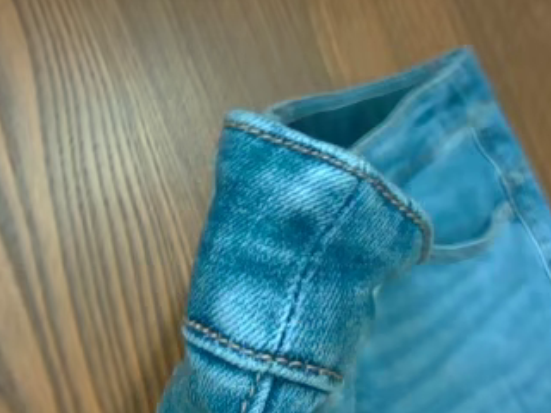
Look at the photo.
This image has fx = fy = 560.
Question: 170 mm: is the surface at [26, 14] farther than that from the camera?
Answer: yes

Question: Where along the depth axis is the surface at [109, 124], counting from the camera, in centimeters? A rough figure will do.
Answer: 31 cm.

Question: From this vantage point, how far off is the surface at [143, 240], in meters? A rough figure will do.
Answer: Depth: 0.31 m.

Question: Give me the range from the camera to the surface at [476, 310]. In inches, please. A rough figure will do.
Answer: Depth: 14 in.

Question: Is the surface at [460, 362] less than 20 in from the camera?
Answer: yes

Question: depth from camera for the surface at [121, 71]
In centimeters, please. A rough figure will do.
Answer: Approximately 32 cm.

